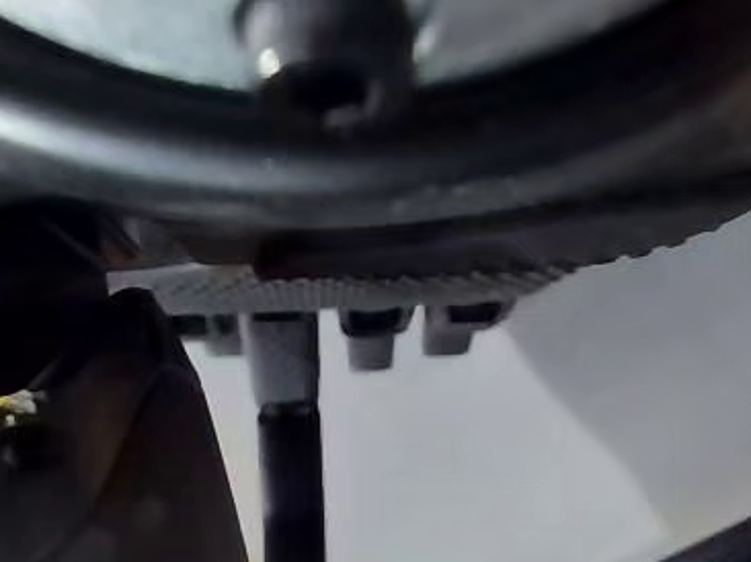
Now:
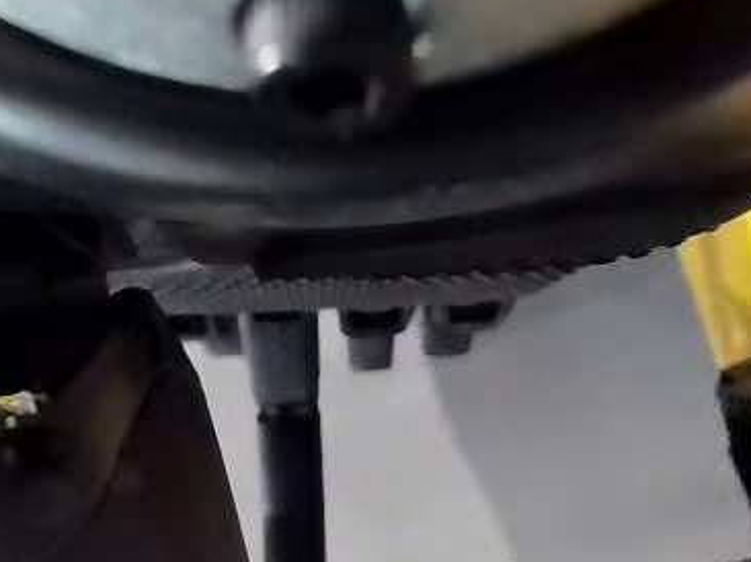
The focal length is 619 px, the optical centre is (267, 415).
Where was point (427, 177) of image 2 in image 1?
on the gripper
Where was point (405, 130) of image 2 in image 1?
on the gripper
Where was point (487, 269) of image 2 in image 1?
on the gripper
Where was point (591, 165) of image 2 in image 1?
on the gripper
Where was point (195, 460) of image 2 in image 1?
on the gripper
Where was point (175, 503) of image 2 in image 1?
on the gripper
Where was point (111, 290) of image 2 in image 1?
on the gripper
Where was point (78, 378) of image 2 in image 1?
on the gripper
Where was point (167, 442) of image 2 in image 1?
on the gripper
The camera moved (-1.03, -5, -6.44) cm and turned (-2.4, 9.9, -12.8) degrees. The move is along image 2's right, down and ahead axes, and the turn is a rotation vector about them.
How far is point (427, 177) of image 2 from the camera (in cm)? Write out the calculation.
Match in image 1: it moves with the camera, so can't triangulate
Estimated depth ~ 5.4 cm
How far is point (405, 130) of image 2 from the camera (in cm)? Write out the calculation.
Match in image 1: it moves with the camera, so can't triangulate
Estimated depth ~ 5.3 cm
